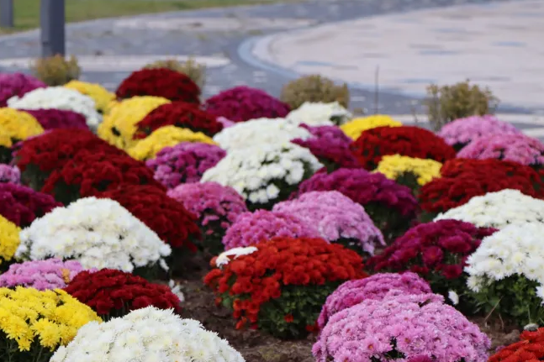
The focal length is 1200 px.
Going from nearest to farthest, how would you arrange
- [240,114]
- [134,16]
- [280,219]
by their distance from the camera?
1. [280,219]
2. [240,114]
3. [134,16]

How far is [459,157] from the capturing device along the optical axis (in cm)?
964

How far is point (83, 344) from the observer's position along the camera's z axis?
16.3 ft

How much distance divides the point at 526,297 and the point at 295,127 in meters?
3.45

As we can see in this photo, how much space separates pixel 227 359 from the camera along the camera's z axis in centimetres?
510

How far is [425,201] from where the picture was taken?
8.46 metres

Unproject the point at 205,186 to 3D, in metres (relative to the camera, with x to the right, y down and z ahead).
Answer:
(-0.46, 0.04, 8.39)

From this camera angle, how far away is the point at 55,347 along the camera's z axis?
5481 mm

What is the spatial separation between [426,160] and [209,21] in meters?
13.7

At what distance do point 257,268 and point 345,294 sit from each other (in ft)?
2.36

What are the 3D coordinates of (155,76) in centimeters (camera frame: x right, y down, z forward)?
(-118, -106, 1212)

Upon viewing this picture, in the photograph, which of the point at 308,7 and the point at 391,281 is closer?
the point at 391,281

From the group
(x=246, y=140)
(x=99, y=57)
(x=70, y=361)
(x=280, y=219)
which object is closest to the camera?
(x=70, y=361)

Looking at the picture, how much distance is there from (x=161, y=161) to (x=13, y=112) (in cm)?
161

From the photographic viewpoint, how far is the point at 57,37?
14160mm

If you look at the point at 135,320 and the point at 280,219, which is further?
the point at 280,219

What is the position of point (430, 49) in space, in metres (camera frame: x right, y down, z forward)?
(2.54, -2.12, 19.35)

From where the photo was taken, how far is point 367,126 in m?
10.7

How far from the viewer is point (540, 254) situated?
6612 millimetres

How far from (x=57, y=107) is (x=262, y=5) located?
14859 mm

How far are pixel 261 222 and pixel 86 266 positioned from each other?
1175 millimetres

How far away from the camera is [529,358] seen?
16.6ft

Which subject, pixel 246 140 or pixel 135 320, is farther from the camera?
pixel 246 140
